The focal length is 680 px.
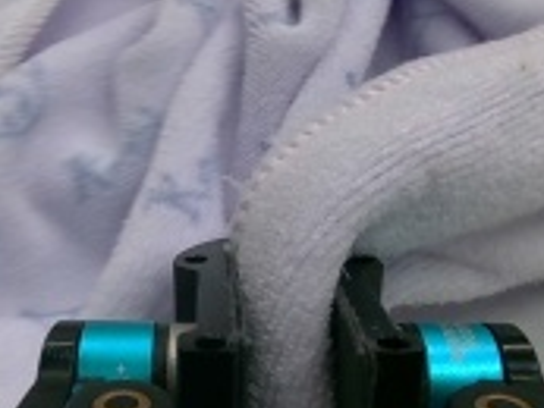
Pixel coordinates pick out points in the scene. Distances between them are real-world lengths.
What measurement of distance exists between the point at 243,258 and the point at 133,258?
0.026 m

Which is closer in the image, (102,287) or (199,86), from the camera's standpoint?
(102,287)

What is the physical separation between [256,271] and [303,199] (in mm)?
11

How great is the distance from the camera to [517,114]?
97 millimetres

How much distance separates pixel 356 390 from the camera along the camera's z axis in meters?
0.077

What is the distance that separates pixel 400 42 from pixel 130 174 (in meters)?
0.077

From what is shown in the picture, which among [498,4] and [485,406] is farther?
[498,4]

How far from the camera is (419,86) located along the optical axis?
0.098m

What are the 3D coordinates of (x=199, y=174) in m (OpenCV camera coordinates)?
(-0.014, -0.005, 0.126)

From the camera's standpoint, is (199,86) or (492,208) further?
(199,86)

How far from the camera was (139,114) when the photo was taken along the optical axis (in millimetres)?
135

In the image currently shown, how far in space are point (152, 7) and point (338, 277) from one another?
0.092 metres

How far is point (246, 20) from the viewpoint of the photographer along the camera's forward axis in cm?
14.9

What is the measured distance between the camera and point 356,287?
90 millimetres

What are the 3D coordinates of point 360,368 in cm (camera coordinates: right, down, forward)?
(1.0, 1.9, 7.6)

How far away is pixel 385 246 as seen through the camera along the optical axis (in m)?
0.101

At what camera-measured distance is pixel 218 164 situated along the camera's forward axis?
130mm
